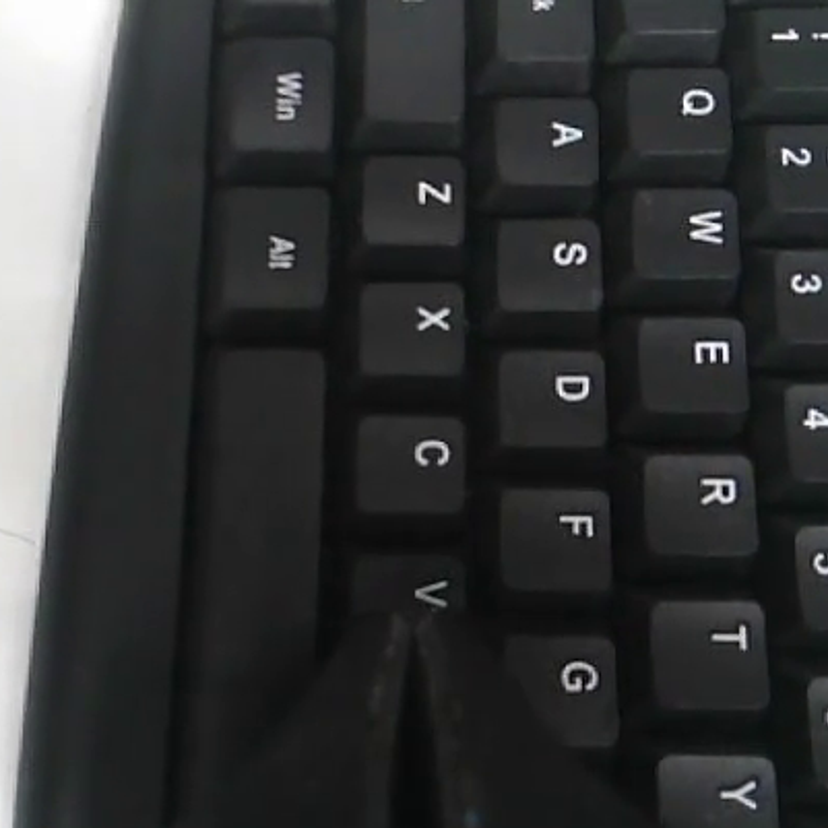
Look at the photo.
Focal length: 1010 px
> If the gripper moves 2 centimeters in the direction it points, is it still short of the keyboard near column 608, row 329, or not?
yep
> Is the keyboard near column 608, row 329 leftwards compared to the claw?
nope
